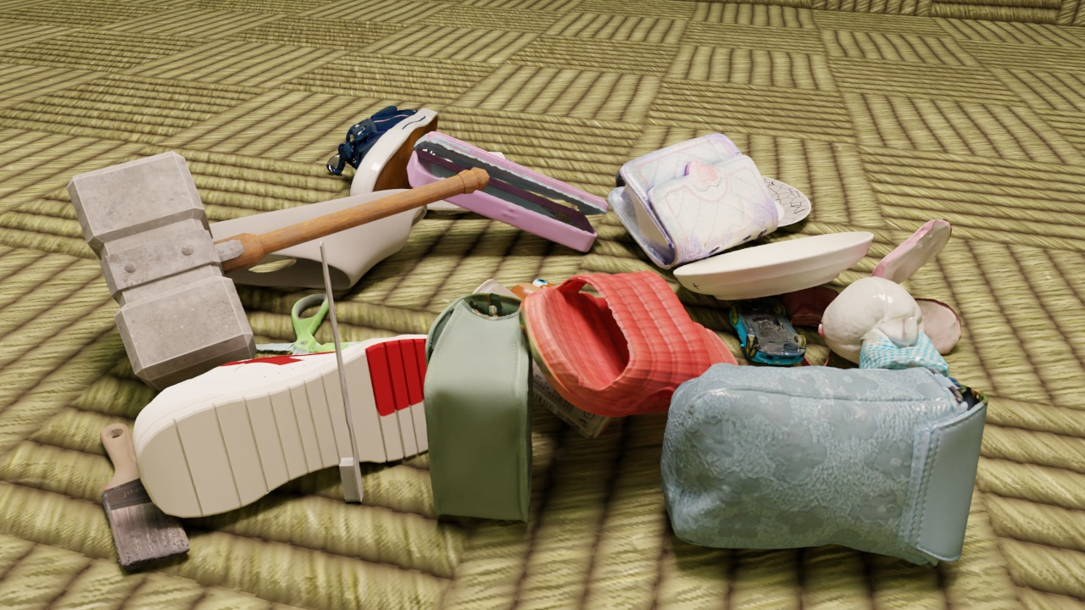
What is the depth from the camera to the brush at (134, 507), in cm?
51.1
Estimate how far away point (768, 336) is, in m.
0.661
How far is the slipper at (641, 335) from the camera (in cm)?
54.0
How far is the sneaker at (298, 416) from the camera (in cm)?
55.4
